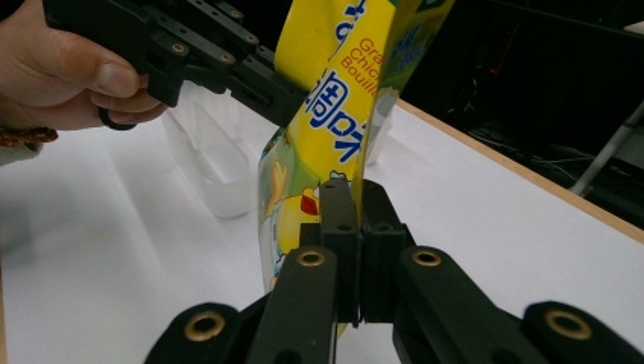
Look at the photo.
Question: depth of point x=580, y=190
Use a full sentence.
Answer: Seen from the camera, point x=580, y=190 lies at a depth of 1.470 metres.

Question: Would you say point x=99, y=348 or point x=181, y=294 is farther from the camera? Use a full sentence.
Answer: Measured from the camera, the farther of point x=99, y=348 and point x=181, y=294 is point x=181, y=294.

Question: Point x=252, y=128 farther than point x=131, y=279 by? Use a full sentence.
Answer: The offset in depth of point x=252, y=128 relative to point x=131, y=279 is 0.156 metres.

